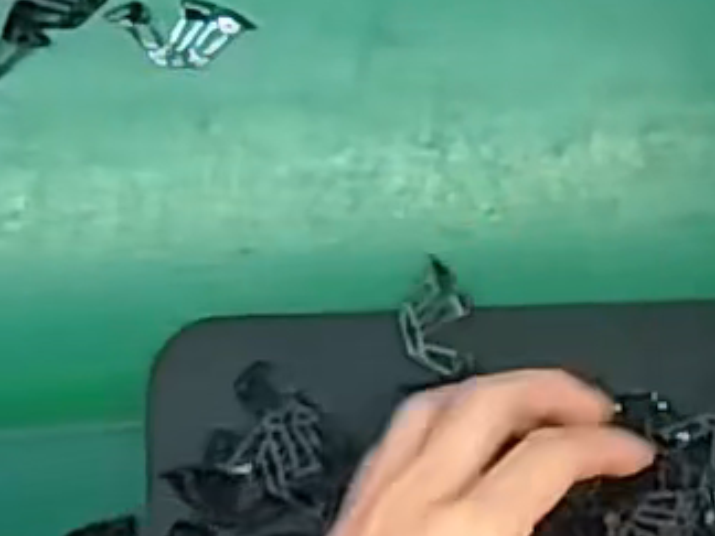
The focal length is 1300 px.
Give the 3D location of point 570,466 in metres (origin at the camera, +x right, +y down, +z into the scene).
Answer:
(0.064, 0.059, 0.391)

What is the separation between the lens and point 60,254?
1.672ft

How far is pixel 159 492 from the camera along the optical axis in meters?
0.500

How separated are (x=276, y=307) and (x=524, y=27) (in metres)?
0.143

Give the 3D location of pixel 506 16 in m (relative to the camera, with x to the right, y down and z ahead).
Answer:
(0.058, -0.098, 0.497)

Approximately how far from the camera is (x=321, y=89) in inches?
20.00

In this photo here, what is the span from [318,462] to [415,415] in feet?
0.282

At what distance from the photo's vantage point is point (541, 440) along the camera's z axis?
39.3 centimetres

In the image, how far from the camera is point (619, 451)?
15.83 inches

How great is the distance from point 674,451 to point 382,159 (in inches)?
6.13

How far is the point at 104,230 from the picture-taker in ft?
1.666

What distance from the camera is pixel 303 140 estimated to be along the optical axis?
509mm

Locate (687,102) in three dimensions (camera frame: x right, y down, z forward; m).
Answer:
(0.130, -0.065, 0.499)

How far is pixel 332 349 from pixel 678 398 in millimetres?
133

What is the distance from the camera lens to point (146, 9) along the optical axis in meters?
0.501

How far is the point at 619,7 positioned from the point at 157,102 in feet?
0.594

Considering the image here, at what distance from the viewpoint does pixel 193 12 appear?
1.642ft
